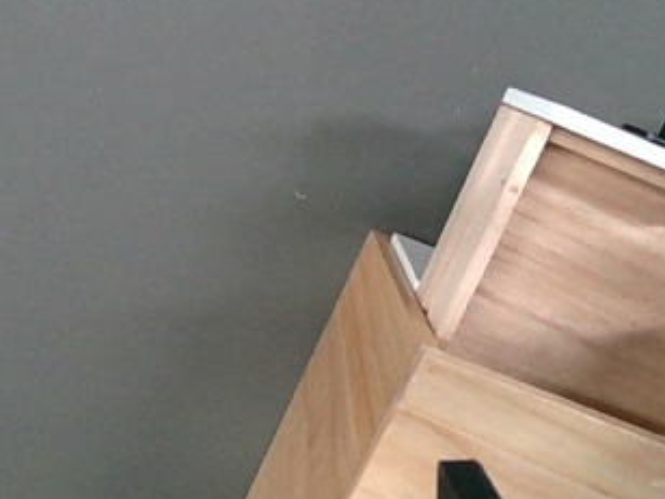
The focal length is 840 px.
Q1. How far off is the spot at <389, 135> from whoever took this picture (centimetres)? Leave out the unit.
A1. 59

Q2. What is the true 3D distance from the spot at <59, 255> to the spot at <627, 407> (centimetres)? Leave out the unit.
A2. 39

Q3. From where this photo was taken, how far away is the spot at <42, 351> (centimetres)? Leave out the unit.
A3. 62

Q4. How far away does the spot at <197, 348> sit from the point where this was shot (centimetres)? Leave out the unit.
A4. 62

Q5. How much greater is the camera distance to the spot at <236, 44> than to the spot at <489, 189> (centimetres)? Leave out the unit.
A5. 11

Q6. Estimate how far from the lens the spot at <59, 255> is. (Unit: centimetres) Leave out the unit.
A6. 59

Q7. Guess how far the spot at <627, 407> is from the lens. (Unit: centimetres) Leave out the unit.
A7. 52

